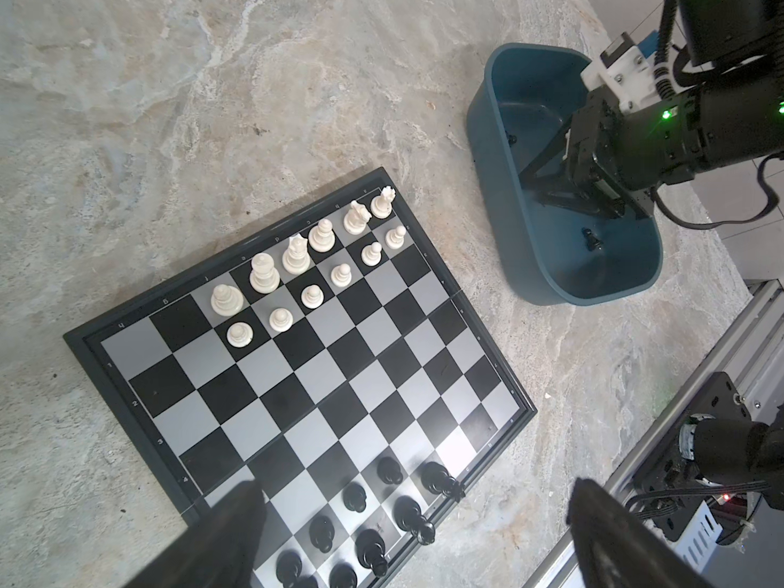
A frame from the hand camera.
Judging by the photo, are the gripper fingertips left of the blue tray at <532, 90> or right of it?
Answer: left
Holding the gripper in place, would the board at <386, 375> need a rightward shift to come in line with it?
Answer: yes
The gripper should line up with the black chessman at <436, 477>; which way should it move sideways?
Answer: right
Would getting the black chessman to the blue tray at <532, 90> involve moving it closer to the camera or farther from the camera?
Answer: farther
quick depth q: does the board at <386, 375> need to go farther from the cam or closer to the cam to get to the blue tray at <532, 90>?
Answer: farther
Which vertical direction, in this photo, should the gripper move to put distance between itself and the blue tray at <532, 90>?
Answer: down
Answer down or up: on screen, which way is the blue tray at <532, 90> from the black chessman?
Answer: up
